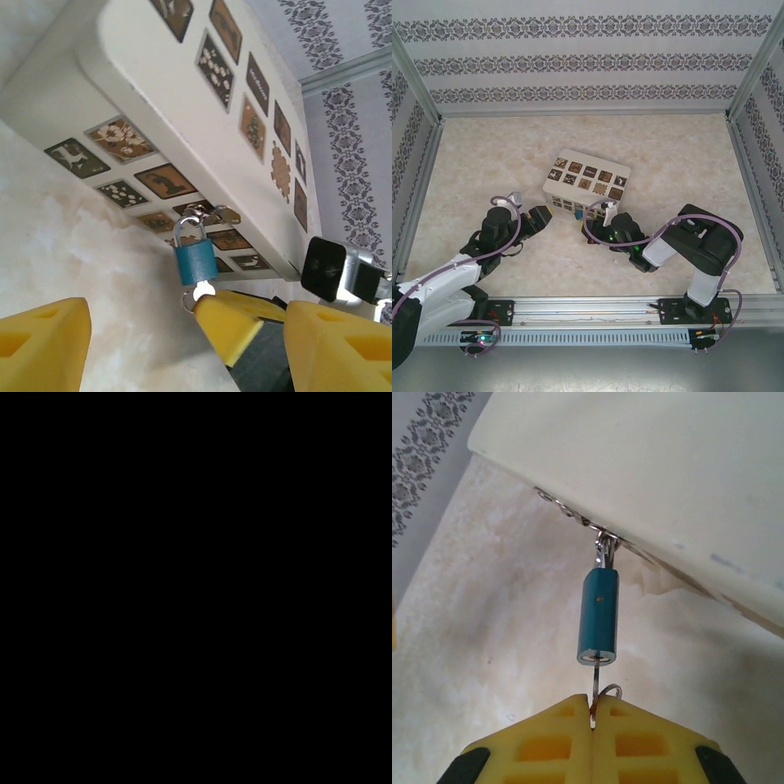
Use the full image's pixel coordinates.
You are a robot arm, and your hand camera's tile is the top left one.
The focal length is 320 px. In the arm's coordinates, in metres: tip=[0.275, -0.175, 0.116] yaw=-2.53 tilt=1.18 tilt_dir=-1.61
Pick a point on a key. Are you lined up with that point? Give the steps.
Key: pixel (206, 288)
Where the gripper would land if lowered vertically: (1, 316)
Offset right in the picture ≈ 0.101 m
Offset up in the picture ≈ 0.020 m
Picture right, in the arm's axes = (cos(yaw), sin(yaw)) = (cos(-2.53), sin(-2.53)) = (-0.819, -0.574)
Picture up, in the arm's axes = (-sin(yaw), cos(yaw)) = (0.574, -0.819)
Move = offset right * picture right + offset up * picture up = 0.101 * (-0.819, -0.574) + 0.020 * (0.574, -0.819) = (-0.071, -0.074) m
Goal = tip + move = (0.275, -0.175) + (-0.071, -0.074) = (0.204, -0.249) m
Length of the move = sqrt((-0.071)^2 + (-0.074)^2) = 0.103 m
Lined up (within 0.02 m)? 0.103 >= 0.02, so no
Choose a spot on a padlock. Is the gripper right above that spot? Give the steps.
Padlock: pixel (196, 260)
Where the gripper would land if lowered vertically: (1, 316)
Offset right in the picture ≈ 0.085 m
Offset up in the picture ≈ 0.034 m
Picture right, in the arm's axes = (cos(yaw), sin(yaw)) = (cos(-2.53), sin(-2.53)) = (-0.819, -0.574)
Picture up, in the arm's axes = (-sin(yaw), cos(yaw)) = (0.574, -0.819)
Move = offset right * picture right + offset up * picture up = 0.085 * (-0.819, -0.574) + 0.034 * (0.574, -0.819) = (-0.050, -0.077) m
Goal = tip + move = (0.275, -0.175) + (-0.050, -0.077) = (0.225, -0.252) m
Length of the move = sqrt((-0.050)^2 + (-0.077)^2) = 0.092 m
Lined up (within 0.02 m)? 0.092 >= 0.02, so no
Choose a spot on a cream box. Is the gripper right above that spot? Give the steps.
Cream box: pixel (167, 90)
Where the gripper would land if lowered vertically: (1, 316)
Offset right in the picture ≈ 0.007 m
Offset up in the picture ≈ 0.094 m
Picture right, in the arm's axes = (cos(yaw), sin(yaw)) = (cos(-2.53), sin(-2.53)) = (-0.819, -0.574)
Picture up, in the arm's axes = (-sin(yaw), cos(yaw)) = (0.574, -0.819)
Move = offset right * picture right + offset up * picture up = 0.007 * (-0.819, -0.574) + 0.094 * (0.574, -0.819) = (0.048, -0.081) m
Goal = tip + move = (0.275, -0.175) + (0.048, -0.081) = (0.323, -0.256) m
Length of the move = sqrt(0.048^2 + (-0.081)^2) = 0.094 m
Lined up (within 0.02 m)? 0.094 >= 0.02, so no
